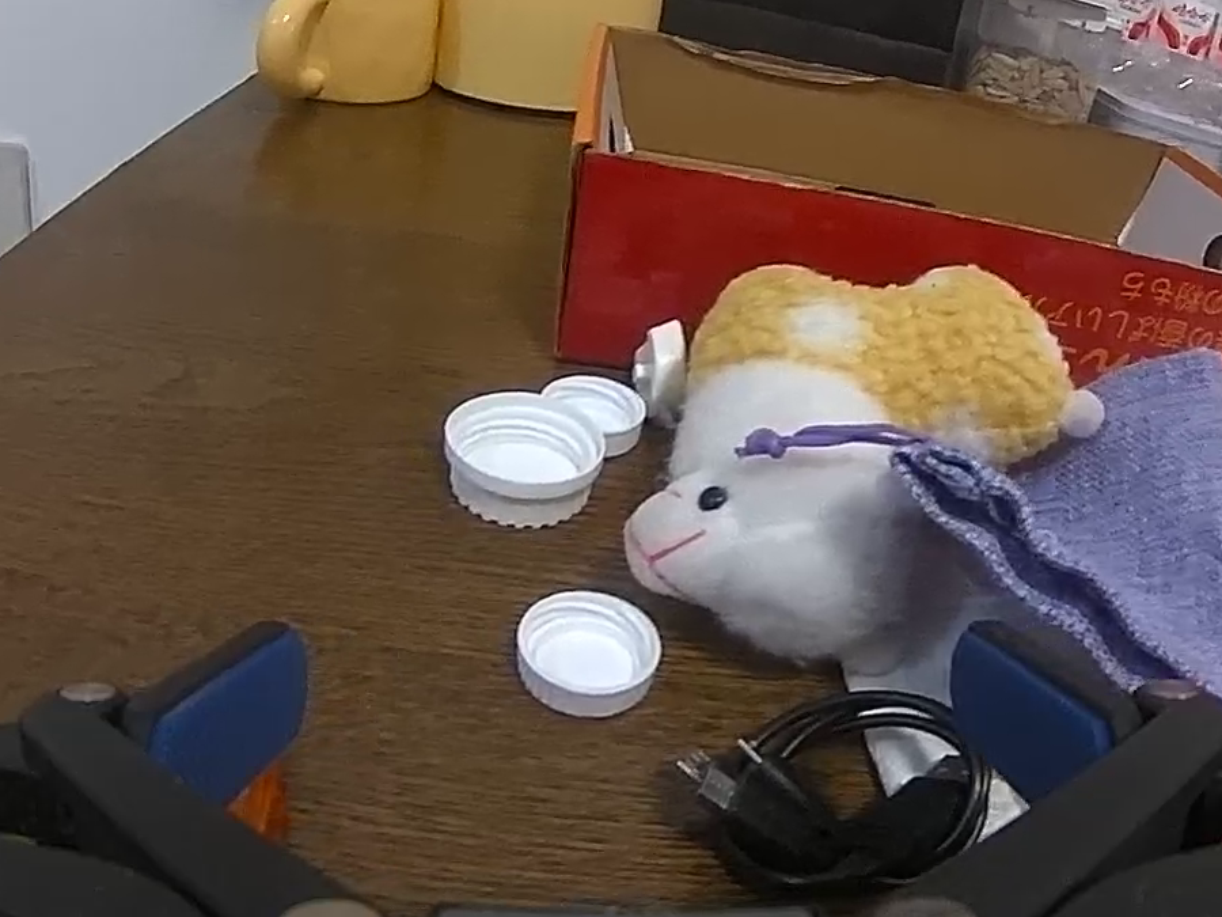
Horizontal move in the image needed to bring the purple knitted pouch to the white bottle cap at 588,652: left.
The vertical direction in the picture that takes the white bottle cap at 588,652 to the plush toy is up.
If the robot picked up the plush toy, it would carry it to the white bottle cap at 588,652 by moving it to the left in the frame.
